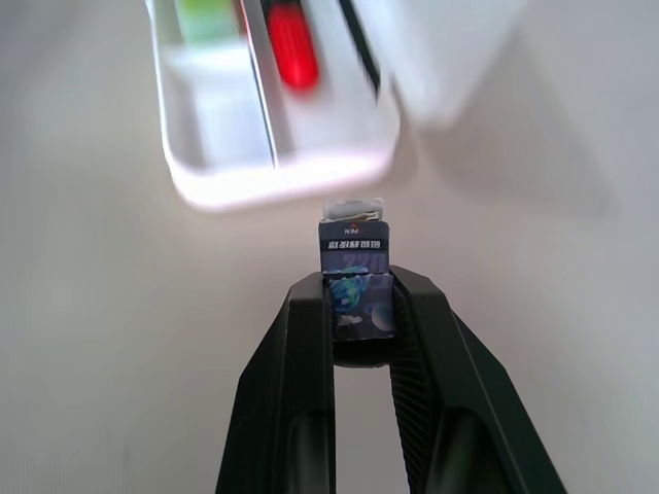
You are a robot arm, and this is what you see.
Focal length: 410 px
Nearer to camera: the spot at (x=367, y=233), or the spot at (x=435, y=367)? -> The spot at (x=435, y=367)
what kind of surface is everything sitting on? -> It's a plain, pale greyish surface, probably a tabletop.
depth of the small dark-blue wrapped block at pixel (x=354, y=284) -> 3.4 inches
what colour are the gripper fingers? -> Black
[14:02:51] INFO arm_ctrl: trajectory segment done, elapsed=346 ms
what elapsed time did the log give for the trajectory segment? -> The log gives an elapsed time of 346 ms.
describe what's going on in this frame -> A black two-fingered gripper reaches up from the bottom of the frame with a small box-like item in a dark, printed wrapper at its fingertips. Beyond it, a white divided tray holding a few blurry items sits on a pale surface. Another white object is partly visible at the top, right of the tray.
